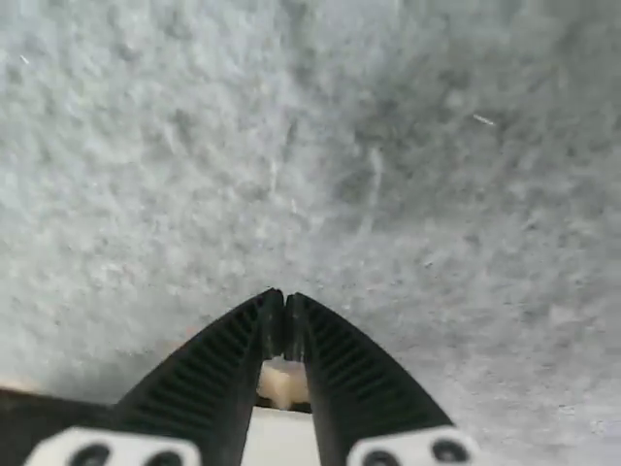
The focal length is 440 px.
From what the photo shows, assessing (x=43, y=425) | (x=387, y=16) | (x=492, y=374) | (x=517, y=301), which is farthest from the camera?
(x=43, y=425)

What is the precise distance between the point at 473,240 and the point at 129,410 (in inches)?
4.34

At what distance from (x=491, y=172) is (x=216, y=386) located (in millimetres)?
95

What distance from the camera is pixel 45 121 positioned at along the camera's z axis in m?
0.127

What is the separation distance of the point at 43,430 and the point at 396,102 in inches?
8.79

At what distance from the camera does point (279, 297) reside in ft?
0.420

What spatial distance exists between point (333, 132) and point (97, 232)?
0.089 metres

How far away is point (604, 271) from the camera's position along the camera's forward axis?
14.9 centimetres

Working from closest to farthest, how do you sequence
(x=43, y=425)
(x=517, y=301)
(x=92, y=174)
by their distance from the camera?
(x=92, y=174), (x=517, y=301), (x=43, y=425)

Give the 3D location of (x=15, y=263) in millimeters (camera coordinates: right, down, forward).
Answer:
(-113, 11, 162)

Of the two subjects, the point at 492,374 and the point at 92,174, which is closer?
the point at 92,174

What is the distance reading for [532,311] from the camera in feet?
0.532

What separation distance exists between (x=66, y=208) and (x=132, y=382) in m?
0.095

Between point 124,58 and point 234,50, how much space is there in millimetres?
30

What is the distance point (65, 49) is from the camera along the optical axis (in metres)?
0.115

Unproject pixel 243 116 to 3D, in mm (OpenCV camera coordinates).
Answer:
(-22, -33, 123)

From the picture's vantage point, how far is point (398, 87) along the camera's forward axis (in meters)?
0.116

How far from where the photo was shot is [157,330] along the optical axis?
180 millimetres

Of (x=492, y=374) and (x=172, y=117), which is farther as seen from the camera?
(x=492, y=374)

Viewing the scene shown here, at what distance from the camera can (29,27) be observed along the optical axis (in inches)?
4.41

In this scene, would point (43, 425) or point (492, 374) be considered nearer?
point (492, 374)

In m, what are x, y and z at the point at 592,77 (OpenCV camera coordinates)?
(0.069, -0.040, 0.112)

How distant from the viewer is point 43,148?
0.133m
